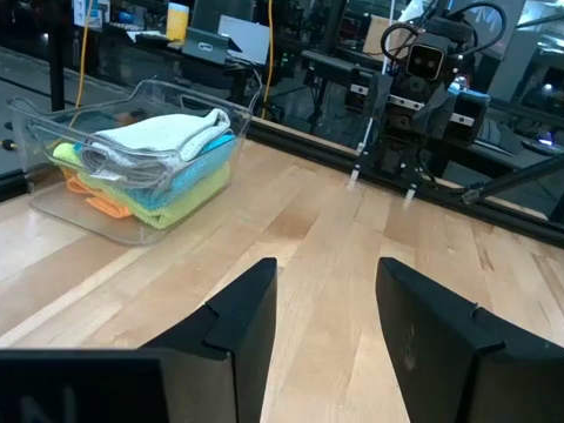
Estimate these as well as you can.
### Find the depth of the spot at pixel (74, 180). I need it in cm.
~43.6 cm.

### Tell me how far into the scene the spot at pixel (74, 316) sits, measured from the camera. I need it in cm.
~29.1 cm.

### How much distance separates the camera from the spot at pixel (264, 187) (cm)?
~58.5 cm.

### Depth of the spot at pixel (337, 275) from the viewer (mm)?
~422 mm.

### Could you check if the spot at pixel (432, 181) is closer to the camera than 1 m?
Yes.

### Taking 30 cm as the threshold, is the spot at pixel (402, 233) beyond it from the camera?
Yes.

